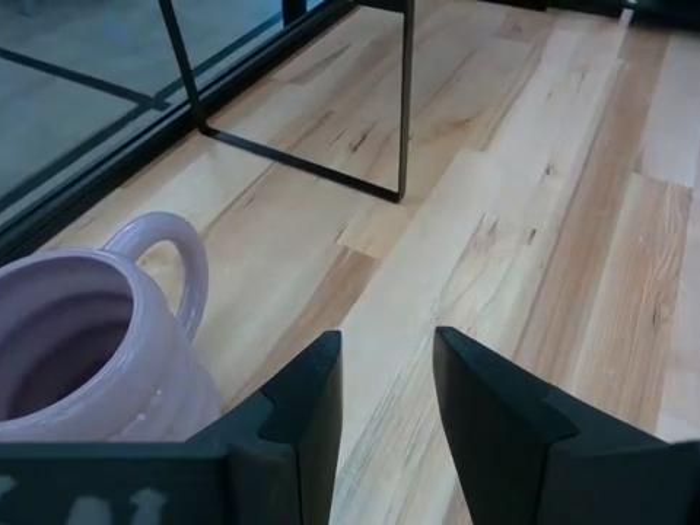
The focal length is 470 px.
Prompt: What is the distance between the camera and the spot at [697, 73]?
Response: 48 centimeters

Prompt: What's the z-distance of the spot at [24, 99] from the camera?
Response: 213 centimeters

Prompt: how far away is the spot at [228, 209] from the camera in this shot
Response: 36 centimeters

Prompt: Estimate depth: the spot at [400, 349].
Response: 28 centimeters

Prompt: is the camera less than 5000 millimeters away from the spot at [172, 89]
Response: yes

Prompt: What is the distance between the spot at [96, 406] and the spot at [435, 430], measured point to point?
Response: 16 centimeters

